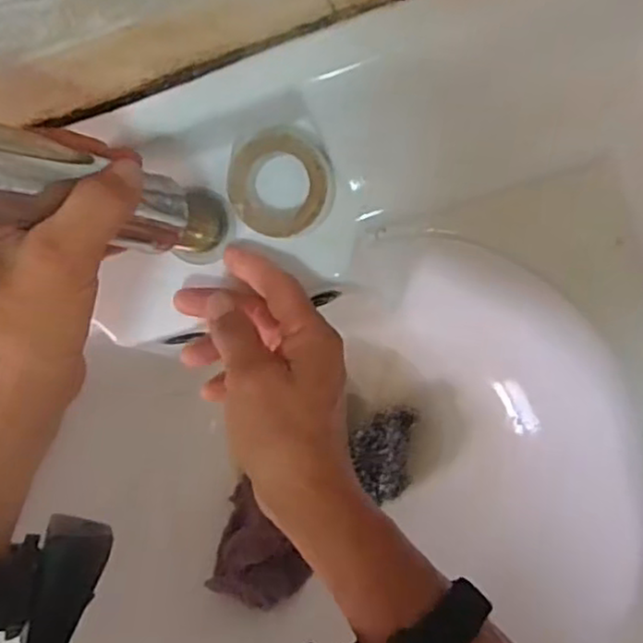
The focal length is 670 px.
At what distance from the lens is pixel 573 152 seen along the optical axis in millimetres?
377

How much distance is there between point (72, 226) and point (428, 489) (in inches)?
13.83

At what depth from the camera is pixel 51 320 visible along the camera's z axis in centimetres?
30.7

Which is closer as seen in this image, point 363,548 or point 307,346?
point 363,548

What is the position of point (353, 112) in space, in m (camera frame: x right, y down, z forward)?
(0.020, -0.116, 0.381)

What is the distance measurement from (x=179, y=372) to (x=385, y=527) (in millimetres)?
268

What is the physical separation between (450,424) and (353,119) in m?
0.259

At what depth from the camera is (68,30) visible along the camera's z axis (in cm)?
30.8

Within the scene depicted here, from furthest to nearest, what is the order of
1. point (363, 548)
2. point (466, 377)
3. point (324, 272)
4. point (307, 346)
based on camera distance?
point (466, 377) > point (324, 272) > point (307, 346) > point (363, 548)

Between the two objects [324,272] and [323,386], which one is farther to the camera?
[324,272]

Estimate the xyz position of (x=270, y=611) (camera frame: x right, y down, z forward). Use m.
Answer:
(-0.037, 0.229, 0.525)

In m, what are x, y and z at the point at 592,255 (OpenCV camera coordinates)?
(0.162, -0.039, 0.384)

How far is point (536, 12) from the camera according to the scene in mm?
342

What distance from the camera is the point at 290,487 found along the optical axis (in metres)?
0.333

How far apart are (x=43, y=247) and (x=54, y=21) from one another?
0.093 m

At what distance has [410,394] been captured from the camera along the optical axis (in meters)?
0.549

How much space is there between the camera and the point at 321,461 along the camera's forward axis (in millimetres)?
330

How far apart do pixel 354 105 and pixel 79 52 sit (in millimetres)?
139

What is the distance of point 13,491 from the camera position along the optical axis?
0.319 m

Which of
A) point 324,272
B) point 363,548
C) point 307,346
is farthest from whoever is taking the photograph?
point 324,272

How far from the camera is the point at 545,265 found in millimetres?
406

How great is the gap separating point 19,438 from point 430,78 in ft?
0.897
